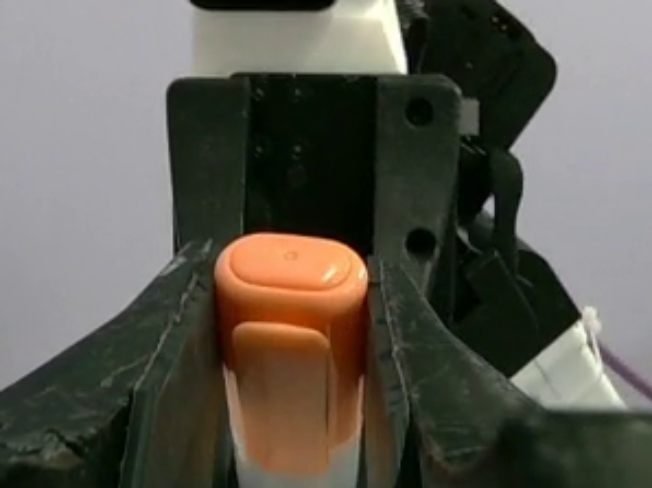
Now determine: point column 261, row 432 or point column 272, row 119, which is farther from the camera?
point column 272, row 119
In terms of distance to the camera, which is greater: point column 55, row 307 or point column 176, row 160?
point column 55, row 307
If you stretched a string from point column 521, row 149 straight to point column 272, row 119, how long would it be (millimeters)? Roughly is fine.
554 mm
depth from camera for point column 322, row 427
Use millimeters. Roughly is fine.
137 mm
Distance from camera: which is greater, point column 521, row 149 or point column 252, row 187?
point column 521, row 149
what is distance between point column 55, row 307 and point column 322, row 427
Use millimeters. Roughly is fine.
747 mm
